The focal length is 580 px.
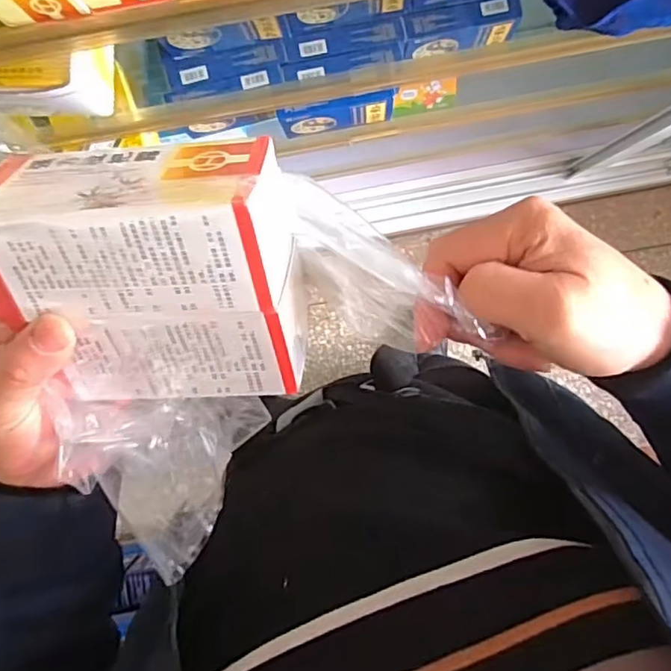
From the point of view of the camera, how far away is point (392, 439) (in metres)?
0.341

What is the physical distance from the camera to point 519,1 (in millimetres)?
647

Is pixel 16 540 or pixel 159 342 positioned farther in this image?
pixel 16 540

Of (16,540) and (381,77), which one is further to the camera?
(381,77)

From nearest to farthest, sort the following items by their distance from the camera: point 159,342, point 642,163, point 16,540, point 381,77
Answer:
point 159,342
point 16,540
point 381,77
point 642,163

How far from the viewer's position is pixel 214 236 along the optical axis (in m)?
0.230

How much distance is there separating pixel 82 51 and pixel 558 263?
1.632 feet

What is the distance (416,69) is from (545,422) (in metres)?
0.457

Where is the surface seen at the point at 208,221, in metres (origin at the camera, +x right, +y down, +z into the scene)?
(-0.048, -0.047, 0.225)

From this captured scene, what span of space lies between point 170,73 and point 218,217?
560 millimetres

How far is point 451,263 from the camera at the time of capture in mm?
249

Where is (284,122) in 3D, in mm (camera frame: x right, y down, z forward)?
(-61, -272, 698)

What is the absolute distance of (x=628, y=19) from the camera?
1.680ft

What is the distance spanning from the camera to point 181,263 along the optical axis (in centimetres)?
24.1

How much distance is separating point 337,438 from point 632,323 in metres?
0.182

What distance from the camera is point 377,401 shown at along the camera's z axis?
384 mm

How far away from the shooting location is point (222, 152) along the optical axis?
248 millimetres

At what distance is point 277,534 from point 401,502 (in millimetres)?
63

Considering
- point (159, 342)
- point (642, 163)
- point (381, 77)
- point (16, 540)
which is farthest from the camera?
point (642, 163)

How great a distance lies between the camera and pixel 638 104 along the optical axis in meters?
0.923

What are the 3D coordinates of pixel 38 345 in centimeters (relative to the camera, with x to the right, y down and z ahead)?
(-13.0, 0.1, 26.9)

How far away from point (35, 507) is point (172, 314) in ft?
0.442
